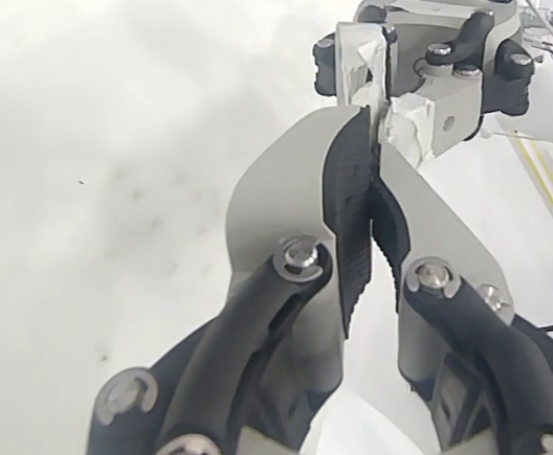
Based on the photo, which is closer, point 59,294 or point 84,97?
point 59,294

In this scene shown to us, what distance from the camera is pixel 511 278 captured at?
2503 mm

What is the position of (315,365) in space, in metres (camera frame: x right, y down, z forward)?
(0.007, 0.025, 0.095)

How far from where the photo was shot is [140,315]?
0.254 meters

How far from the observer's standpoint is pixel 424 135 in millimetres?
142

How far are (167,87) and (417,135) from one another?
0.639 ft

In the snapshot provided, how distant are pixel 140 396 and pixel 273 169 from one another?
49 millimetres

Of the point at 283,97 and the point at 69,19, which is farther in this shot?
the point at 283,97

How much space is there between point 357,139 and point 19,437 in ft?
0.563

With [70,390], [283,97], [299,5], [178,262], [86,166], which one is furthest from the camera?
[299,5]

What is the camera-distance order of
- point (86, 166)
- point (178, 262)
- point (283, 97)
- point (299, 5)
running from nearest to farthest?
1. point (86, 166)
2. point (178, 262)
3. point (283, 97)
4. point (299, 5)

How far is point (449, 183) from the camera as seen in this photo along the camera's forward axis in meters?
2.265

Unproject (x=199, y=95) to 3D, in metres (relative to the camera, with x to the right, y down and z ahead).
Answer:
(-0.047, -0.081, 0.313)

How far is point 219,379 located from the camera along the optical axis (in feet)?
0.251

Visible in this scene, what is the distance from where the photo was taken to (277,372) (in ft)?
0.283

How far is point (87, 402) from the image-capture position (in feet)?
0.751

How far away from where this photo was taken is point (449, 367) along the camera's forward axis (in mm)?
81

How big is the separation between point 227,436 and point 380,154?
74 millimetres

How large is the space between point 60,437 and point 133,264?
0.075 meters

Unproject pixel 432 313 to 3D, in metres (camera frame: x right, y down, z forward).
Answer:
(0.026, 0.014, 0.083)

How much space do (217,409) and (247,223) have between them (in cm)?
3.7

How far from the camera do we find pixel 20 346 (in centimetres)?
21.5

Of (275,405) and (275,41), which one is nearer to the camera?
(275,405)
